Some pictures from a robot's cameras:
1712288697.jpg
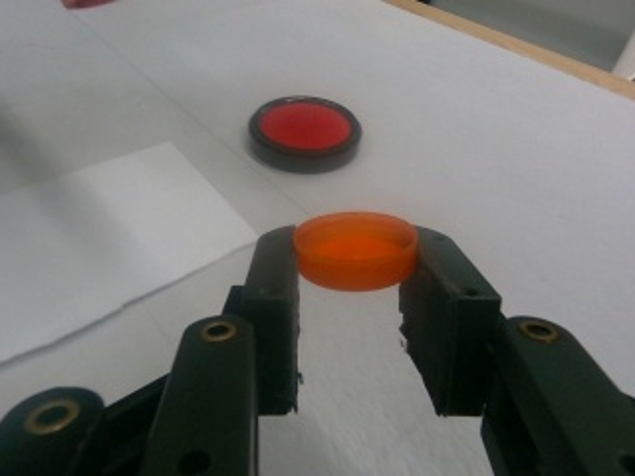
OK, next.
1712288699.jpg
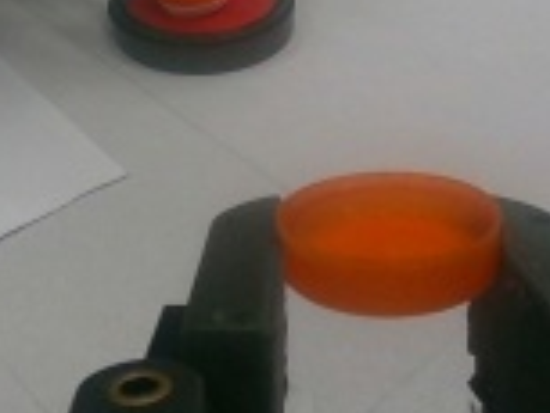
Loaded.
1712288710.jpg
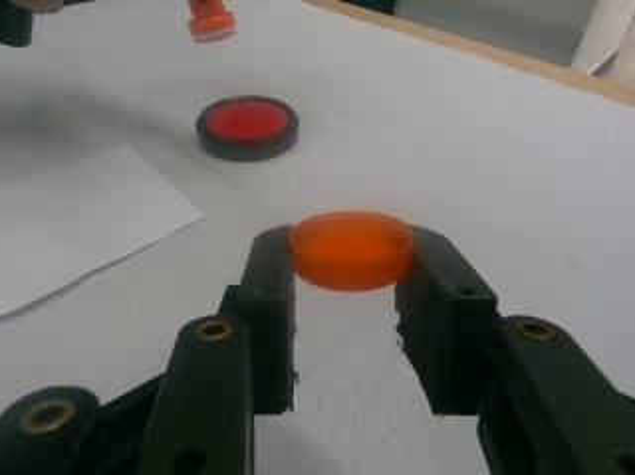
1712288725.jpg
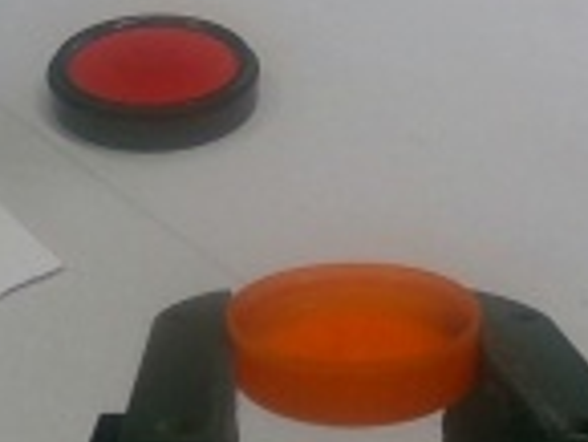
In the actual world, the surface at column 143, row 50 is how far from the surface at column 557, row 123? roughly 13.9 centimetres
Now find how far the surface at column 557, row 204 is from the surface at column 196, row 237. 10.5 centimetres or so.
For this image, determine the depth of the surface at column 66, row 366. 20.3 centimetres.
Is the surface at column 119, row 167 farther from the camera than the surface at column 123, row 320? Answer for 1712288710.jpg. Yes
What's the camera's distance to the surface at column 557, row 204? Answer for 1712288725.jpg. It's 26.0 centimetres away.
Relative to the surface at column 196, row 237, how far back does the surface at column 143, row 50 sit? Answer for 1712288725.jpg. Roughly 6.0 centimetres farther from the camera.
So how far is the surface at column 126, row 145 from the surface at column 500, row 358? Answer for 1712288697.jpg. 24.7 centimetres
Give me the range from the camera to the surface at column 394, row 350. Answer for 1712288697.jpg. Roughly 17.2 centimetres.
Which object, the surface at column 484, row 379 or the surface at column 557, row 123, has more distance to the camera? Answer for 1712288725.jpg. The surface at column 557, row 123 is further.
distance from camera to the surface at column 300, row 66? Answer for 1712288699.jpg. 28.2 centimetres from the camera.
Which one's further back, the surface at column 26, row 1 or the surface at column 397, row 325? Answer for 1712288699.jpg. The surface at column 26, row 1 is the farther one.
